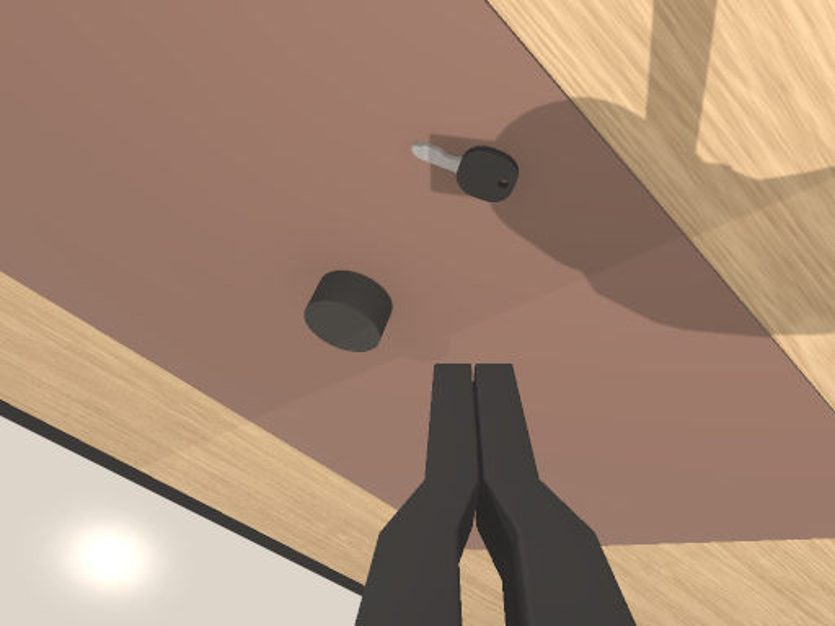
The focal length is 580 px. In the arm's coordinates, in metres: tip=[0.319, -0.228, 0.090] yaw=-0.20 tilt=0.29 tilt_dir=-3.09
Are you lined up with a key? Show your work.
Key: at (475, 170)
Where the gripper would land: (550, 95)
Offset right in the picture ≈ -0.023 m
Offset up in the picture ≈ -0.032 m
Picture right, in the arm's axes = (cos(yaw), sin(yaw)) = (cos(-0.20), sin(-0.20)) = (0.980, -0.199)
Picture up, in the arm's axes = (-sin(yaw), cos(yaw)) = (0.199, 0.980)
Move = offset right × picture right + offset up × picture up = -0.023 × (0.980, -0.199) + (-0.032) × (0.199, 0.980) = (-0.029, -0.027) m
Target = tip + move = (0.319, -0.228) + (-0.029, -0.027) = (0.290, -0.255) m
Distance to move = √((-0.029)² + (-0.027)²) = 0.040 m
Lined up (within 0.02 m)? 0.040 ≥ 0.02, so no
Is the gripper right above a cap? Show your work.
Cap: at (348, 310)
Where the gripper would land: (550, 95)
Offset right in the picture ≈ -0.076 m
Offset up in the picture ≈ -0.114 m
Picture right, in the arm's axes = (cos(yaw), sin(yaw)) = (cos(-0.20), sin(-0.20)) = (0.980, -0.199)
Picture up, in the arm's axes = (-sin(yaw), cos(yaw)) = (0.199, 0.980)
Move = offset right × picture right + offset up × picture up = -0.076 × (0.980, -0.199) + (-0.114) × (0.199, 0.980) = (-0.097, -0.097) m
Target = tip + move = (0.319, -0.228) + (-0.097, -0.097) = (0.222, -0.325) m
Distance to move = √((-0.097)² + (-0.097)²) = 0.137 m
Lined up (within 0.02 m)? 0.137 ≥ 0.02, so no
